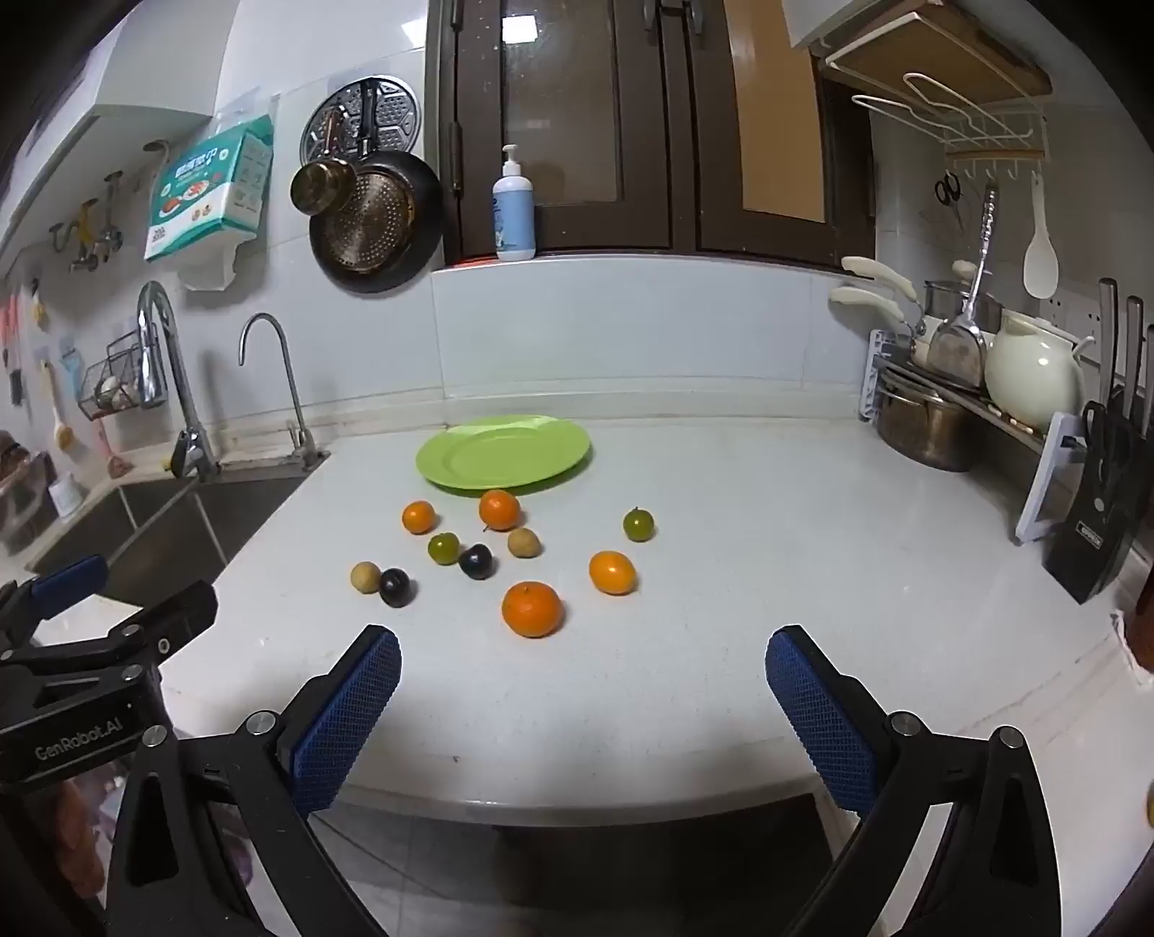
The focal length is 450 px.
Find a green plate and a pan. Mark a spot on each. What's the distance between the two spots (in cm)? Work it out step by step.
Green plate: at (487, 453), depth ≈ 56.9 cm
Pan: at (370, 245), depth ≈ 50.6 cm
Difference in the image plane ≈ 34.9 cm
Depth difference = 56.9 − 50.6 = 6.3 cm
Total distance = √(difference in the image plane² + depth difference²) = √(34.9² + 6.3²) = 35.5 cm
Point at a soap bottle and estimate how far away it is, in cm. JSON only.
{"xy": [514, 232], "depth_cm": 55.5}
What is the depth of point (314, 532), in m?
0.424
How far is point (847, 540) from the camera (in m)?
0.383
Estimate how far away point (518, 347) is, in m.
0.637
